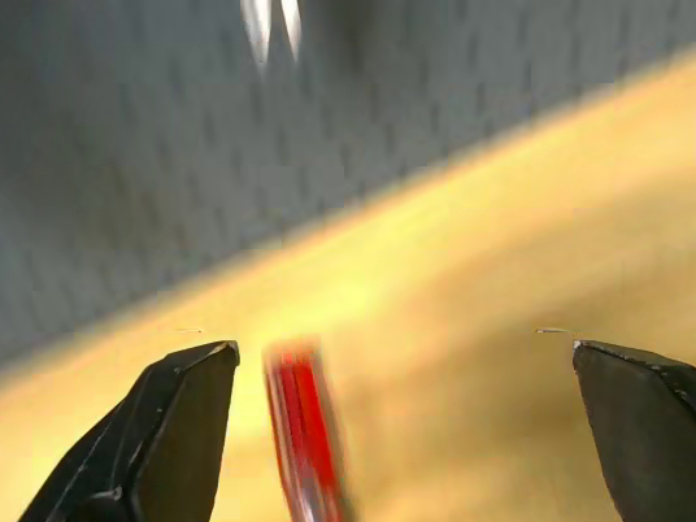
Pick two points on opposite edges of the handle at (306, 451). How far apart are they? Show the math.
True size: about 2.6 cm
Endpoints: (276, 457), (339, 446)
Size in the image = sqrt((339 - 276)^2 + (457 - 446)^2) = 64 px
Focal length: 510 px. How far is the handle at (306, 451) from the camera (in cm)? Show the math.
Depth = focal length * true size / size in the image = 510 * 2.6 / 64 = 20.7 cm
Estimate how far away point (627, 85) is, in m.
0.26
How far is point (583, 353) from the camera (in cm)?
10.4
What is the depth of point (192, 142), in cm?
23.5
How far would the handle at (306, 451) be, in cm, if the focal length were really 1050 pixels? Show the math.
Depth = focal length * true size / size in the image = 1050 * 2.6 / 64 = 42.7 cm
